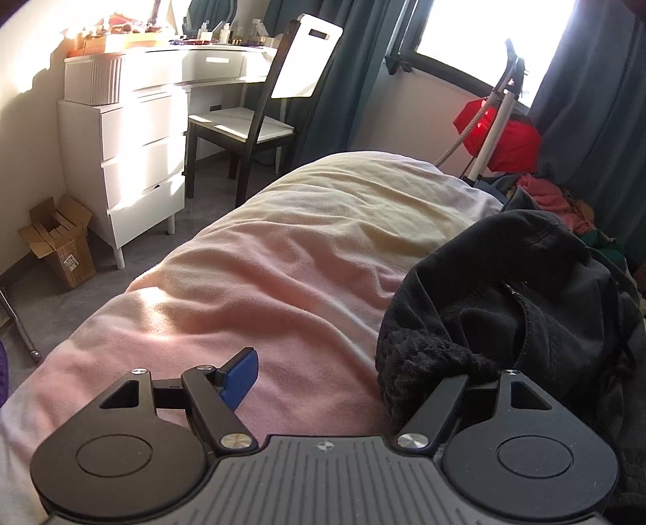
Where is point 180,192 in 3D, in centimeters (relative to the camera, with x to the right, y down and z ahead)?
(-59.0, -35.5, 111.7)

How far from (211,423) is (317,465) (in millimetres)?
31

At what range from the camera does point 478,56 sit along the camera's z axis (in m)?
1.21

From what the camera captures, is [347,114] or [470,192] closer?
[470,192]

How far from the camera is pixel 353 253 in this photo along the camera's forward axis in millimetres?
291

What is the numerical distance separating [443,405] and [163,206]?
124.3 centimetres

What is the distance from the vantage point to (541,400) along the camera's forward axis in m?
0.07

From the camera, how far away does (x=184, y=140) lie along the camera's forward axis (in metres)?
0.96

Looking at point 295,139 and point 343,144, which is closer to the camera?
point 295,139

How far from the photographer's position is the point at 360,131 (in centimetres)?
168.7

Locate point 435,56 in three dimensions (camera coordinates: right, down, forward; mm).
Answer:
(652, -1304, 1342)

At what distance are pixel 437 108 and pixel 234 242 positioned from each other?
1635mm

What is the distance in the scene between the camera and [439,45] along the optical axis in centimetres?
129.1

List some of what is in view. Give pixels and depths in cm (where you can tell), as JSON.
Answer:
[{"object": "black garment", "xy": [525, 291]}, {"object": "white dresser", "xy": [137, 133], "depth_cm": 74.8}, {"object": "pastel bed cover", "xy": [282, 258], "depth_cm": 26.5}, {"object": "dark chair", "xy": [258, 120], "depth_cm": 104.7}, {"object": "open cardboard box", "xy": [60, 242]}, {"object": "waistband", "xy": [427, 355]}]

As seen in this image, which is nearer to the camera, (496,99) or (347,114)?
(496,99)

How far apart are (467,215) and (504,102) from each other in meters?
0.81

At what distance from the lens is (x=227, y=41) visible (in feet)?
3.59

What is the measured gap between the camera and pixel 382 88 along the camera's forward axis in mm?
1489
